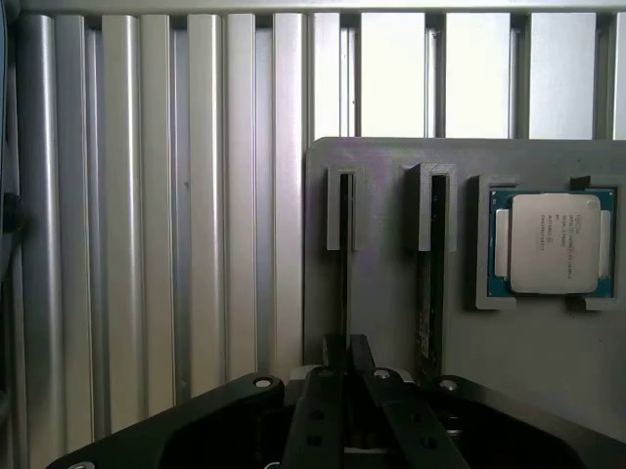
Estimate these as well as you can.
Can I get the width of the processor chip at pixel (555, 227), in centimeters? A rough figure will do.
4 cm
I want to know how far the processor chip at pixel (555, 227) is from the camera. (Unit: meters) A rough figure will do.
0.16 m
